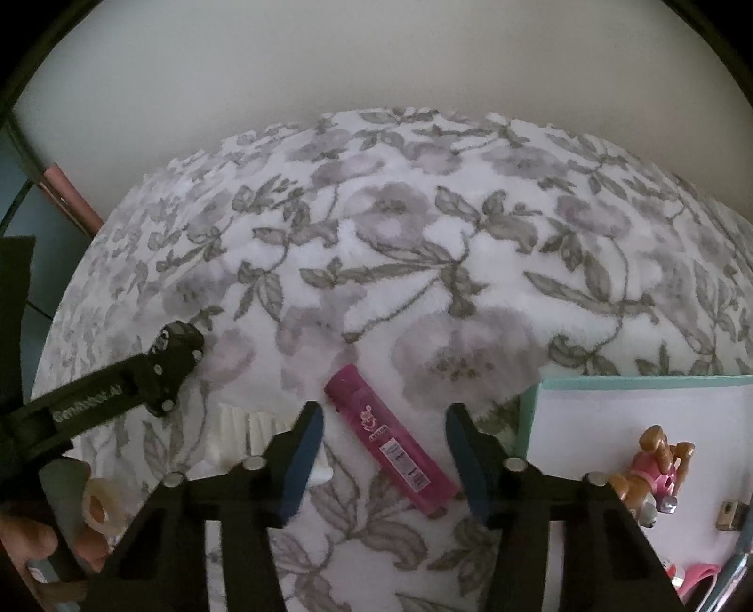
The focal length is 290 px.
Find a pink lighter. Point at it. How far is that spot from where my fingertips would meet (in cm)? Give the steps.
Where the fingertips would meet: pixel (384, 411), depth ≈ 12.9 cm
Pink lighter: pixel (391, 438), depth ≈ 12.3 cm
Forward = object depth − fingertip depth = 12.3 − 12.9 = -0.6 cm
Right of the fingertips ≈ 0.3 cm
Down from the fingertips ≈ 1.1 cm
Distance = √(forward² + right² + down²) = √((-0.6)² + 0.3² + 1.1²) = 1.3 cm
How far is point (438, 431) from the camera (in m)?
0.129
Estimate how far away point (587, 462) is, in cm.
10.3
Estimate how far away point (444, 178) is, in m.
0.197
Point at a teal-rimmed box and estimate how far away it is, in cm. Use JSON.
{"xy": [612, 382], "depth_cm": 9.4}
